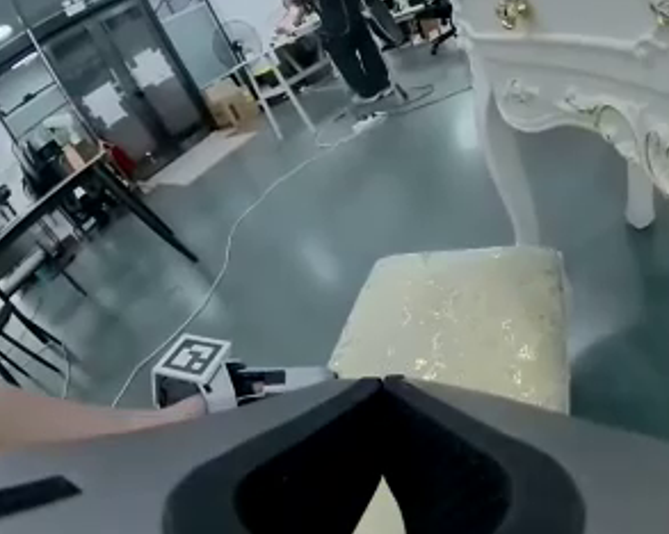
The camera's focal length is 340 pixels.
Pixel (597, 28) is how far from the camera?
16.8 centimetres.
What's the distance to pixel (617, 170) from the camera position?
86.1 centimetres.
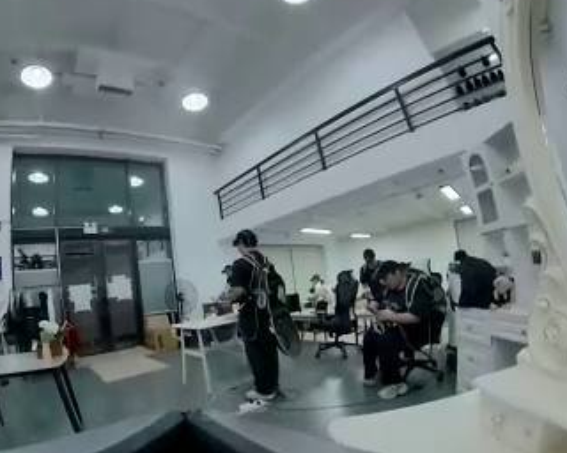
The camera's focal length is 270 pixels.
Pixel (341, 71) is how far from the camera?
458.9 centimetres.
What's the distance to pixel (110, 126) from the camera position?
488.5 centimetres.
